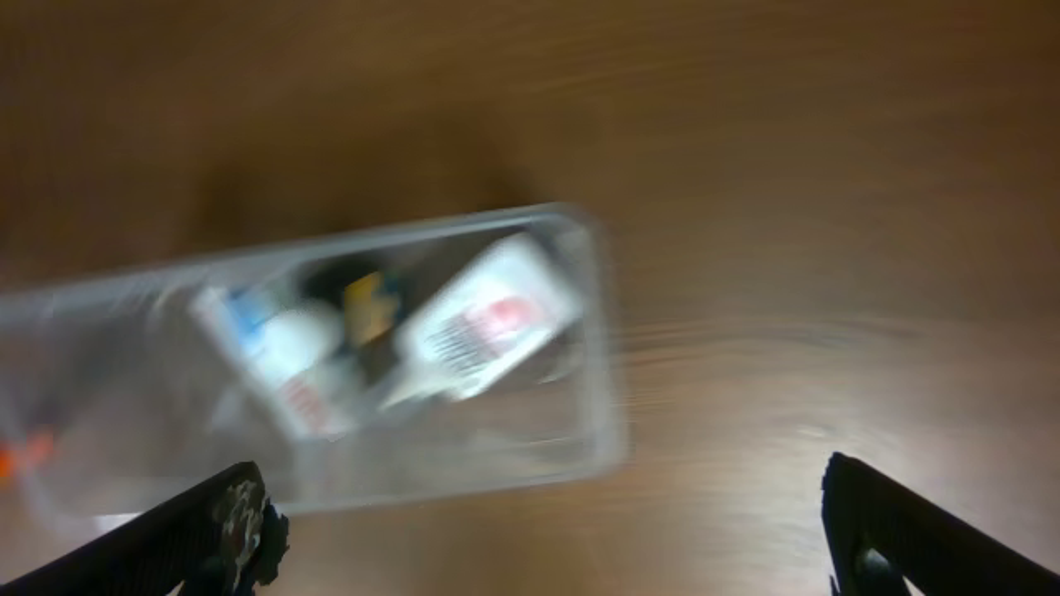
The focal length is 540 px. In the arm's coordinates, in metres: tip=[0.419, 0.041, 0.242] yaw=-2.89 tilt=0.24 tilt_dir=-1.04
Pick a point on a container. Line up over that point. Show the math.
Container: pixel (120, 379)
Spot straight below the gripper: (553, 285)
Error right in the image ~ -0.310 m
Error up in the image ~ -0.082 m
Image right, in the arm's axes = (cos(yaw), sin(yaw)) = (cos(-2.89), sin(-2.89)) = (-0.969, -0.249)
Image up, in the arm's axes = (-sin(yaw), cos(yaw)) = (0.249, -0.969)
Move = error right * image right + error up * image up = -0.310 * (-0.969, -0.249) + (-0.082) * (0.249, -0.969) = (0.280, 0.157) m
Goal = tip + move = (0.419, 0.041) + (0.280, 0.157) = (0.699, 0.198) m
Distance to move = sqrt(0.280**2 + 0.157**2) = 0.321 m
Lined up before the move (within 0.02 m)? 0.321 >= 0.02, so no
